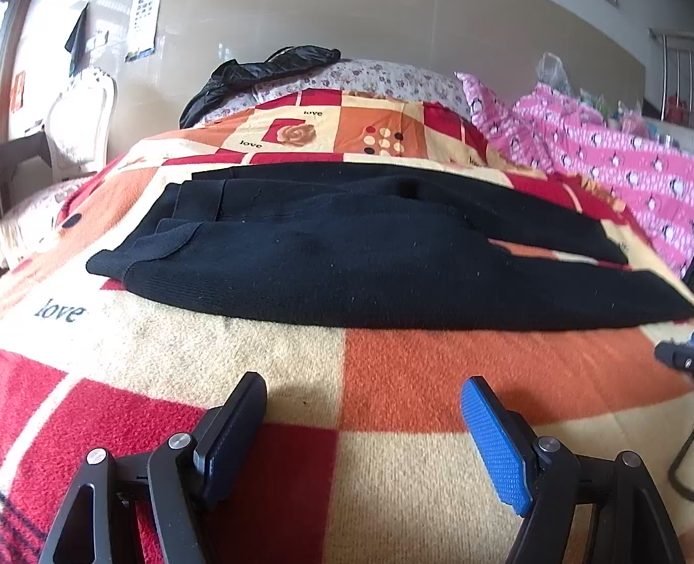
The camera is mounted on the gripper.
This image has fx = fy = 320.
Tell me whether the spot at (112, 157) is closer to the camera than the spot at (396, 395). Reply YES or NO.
NO
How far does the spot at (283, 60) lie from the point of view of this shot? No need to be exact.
approx. 899 millimeters
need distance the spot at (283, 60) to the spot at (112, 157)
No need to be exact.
approx. 1043 millimeters
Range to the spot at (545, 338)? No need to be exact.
approx. 166 millimeters
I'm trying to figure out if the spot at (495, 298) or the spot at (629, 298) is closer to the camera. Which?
the spot at (495, 298)
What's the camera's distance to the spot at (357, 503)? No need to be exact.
approx. 81 millimeters
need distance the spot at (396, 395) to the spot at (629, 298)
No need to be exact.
approx. 265 millimeters
